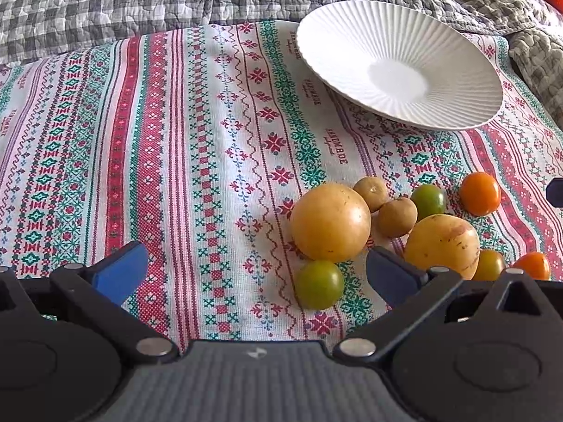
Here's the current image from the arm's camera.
Query: To slide the orange tomato near <479, 190> until it touches the tan round fruit near <330, 221>, which way, left or right, must the orange tomato near <479, 190> be pushed as seen in the image?
Result: Left
Query: If this photo were rotated a full 360 degrees, would the orange tomato near <479, 190> end up to the left or right of the green tomato near <319, 282>?
Result: Right
Query: Of two statements, 'the white ribbed plate near <399, 63> is left of the centre' and 'the white ribbed plate near <399, 63> is right of the centre', which is false, the second or the first?
Result: The first
